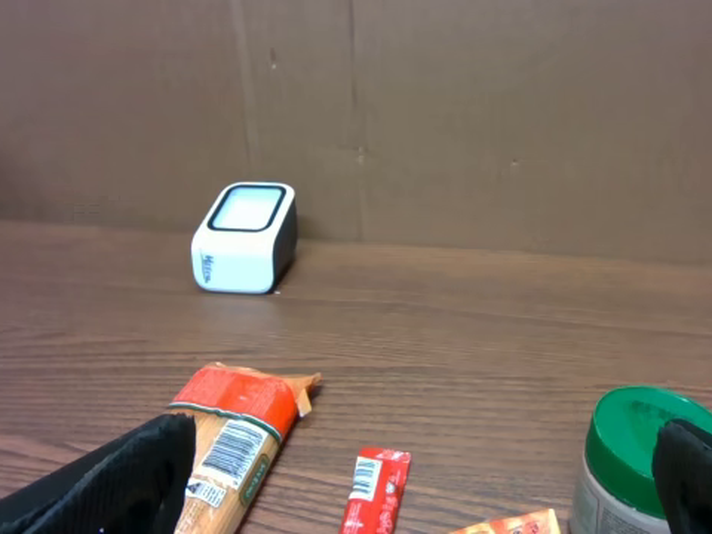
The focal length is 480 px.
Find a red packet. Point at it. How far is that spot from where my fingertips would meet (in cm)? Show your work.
Where the fingertips would meet: pixel (424, 441), depth ≈ 9.5 cm
Red packet: pixel (381, 466), depth ≈ 30.3 cm
Ahead = object depth - fingertip depth = 30.3 - 9.5 = 20.8 cm
Right of the fingertips ≈ -2.7 cm
Down from the fingertips ≈ 9.2 cm
Total distance = √(ahead² + right² + down²) = √(20.8² + (-2.7)² + 9.2²) = 22.9 cm
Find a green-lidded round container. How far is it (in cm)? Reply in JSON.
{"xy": [635, 408], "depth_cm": 24.2}
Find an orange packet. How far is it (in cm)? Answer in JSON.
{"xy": [244, 402], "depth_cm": 32.0}
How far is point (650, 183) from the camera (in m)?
0.557
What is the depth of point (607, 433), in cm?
23.0
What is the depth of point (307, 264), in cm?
58.5
